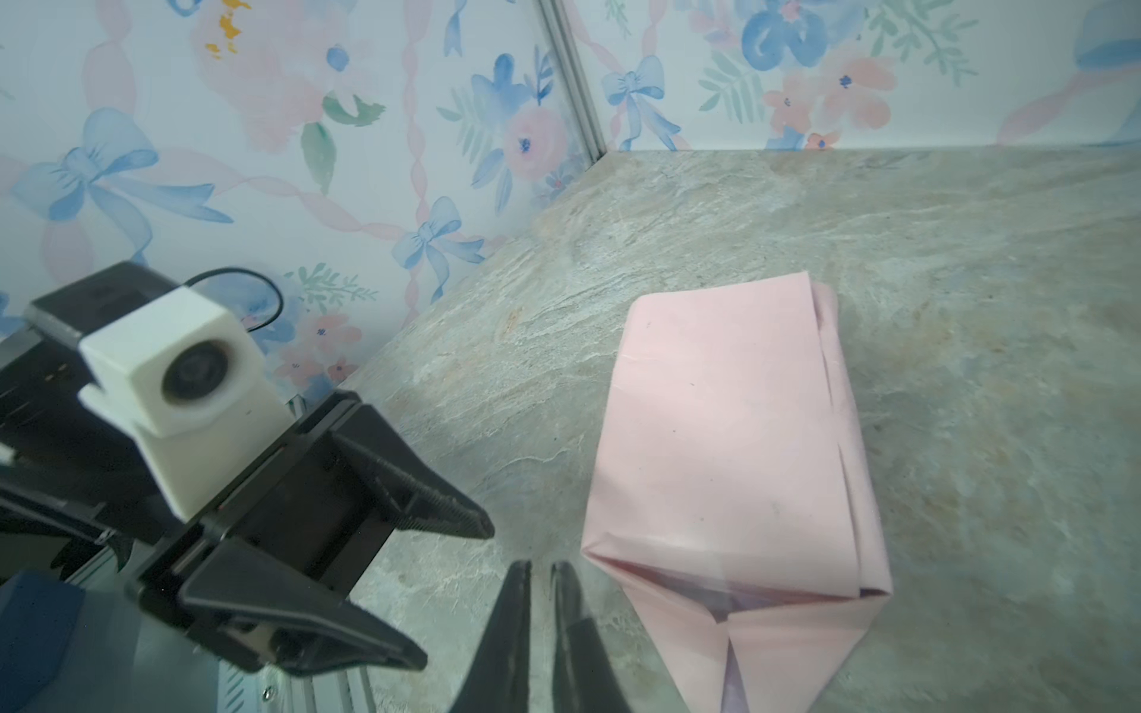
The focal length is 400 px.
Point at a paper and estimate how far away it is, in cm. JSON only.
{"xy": [722, 432], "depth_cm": 22.8}
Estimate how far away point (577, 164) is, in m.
0.85
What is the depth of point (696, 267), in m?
0.46
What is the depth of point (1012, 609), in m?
0.20
